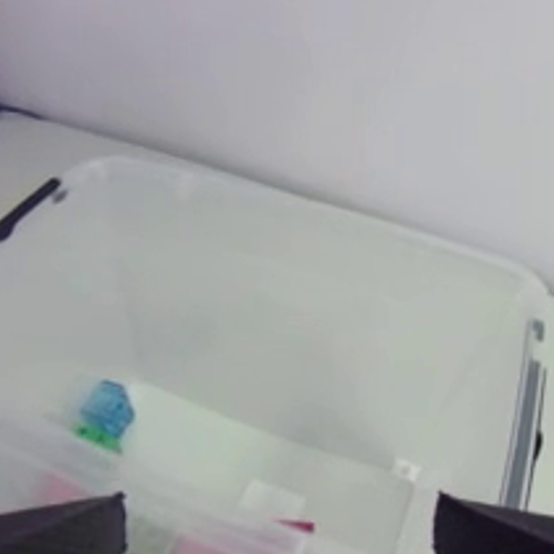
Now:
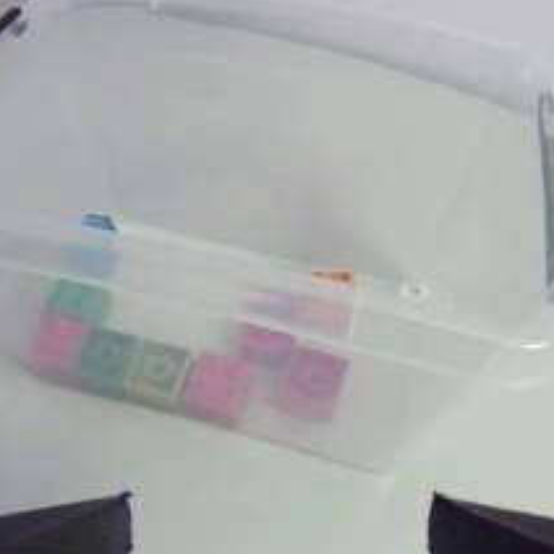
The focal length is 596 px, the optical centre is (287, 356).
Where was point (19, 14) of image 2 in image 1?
[58, 184]
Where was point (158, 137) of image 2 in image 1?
[176, 313]
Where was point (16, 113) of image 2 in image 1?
[46, 281]
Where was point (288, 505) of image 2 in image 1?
out of view
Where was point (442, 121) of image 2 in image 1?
[437, 330]
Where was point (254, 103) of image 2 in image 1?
[266, 295]
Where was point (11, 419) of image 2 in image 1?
out of view
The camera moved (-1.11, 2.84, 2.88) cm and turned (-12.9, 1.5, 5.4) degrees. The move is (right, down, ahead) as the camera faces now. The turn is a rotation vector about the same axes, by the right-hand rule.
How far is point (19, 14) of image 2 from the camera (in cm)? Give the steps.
Match in image 1: (58, 184)
Lens distortion: too large to triangulate
Depth ~ 25.5 cm
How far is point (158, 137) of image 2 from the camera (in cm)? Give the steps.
Match in image 1: (176, 313)
Lens distortion: too large to triangulate
Depth ~ 34.7 cm
